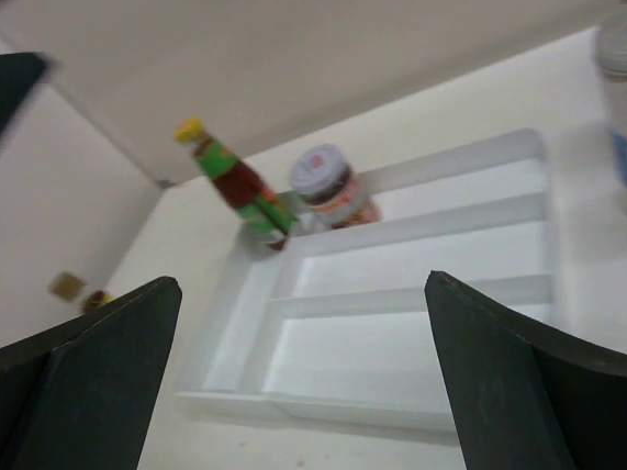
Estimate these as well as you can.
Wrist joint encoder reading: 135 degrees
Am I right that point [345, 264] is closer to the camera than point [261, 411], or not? Nope
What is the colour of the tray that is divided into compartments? The divided tray is white.
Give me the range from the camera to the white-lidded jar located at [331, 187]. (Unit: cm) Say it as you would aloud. Forty-two centimetres
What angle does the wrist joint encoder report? The wrist joint encoder reports an angle of 135 degrees.
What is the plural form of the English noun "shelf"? The plural form of "shelf" is "shelves".
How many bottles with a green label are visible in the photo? There is one bottle with a green label.
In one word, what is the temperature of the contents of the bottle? Indeterminable.
